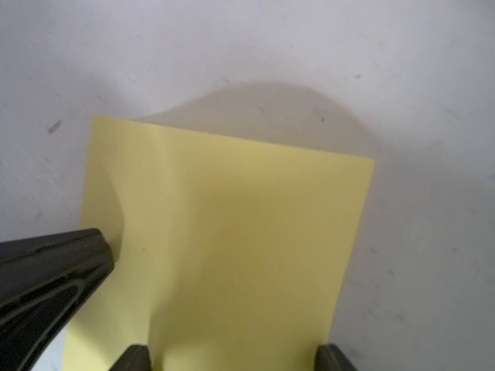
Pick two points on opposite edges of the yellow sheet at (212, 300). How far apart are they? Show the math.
Physical span ≈ 7.7 cm
Endpoints: (103, 283), (332, 319)
Span in the image = √((332 − 103)² + (319 − 283)²) = 232 px
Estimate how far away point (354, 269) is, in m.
0.081
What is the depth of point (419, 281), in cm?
7.7
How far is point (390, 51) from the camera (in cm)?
7.3
